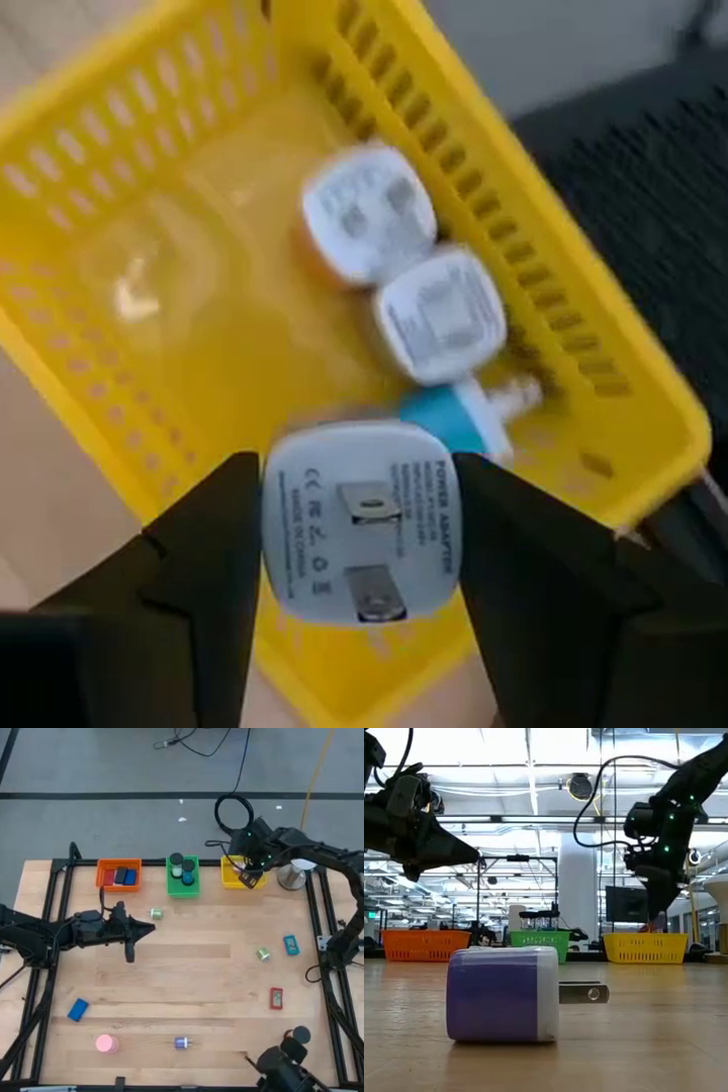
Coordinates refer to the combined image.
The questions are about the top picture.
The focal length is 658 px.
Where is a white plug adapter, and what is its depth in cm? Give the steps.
Position in the image: (360, 530)
Opposite edges: (356, 420), (365, 625)
Apparent size = √((365 − 356)² + (625 − 420)²) = 205 px
Real size ≈ 2.9 cm
Depth = focal length × real size / apparent size = 658 × 2.9 / 205 = 9.3 cm
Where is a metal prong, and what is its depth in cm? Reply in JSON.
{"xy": [379, 595], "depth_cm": 9.5}
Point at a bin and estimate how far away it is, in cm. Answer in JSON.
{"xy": [146, 263], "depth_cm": 19.1}
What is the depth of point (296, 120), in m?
0.19
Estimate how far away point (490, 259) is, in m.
0.17
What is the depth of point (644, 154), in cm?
48.2
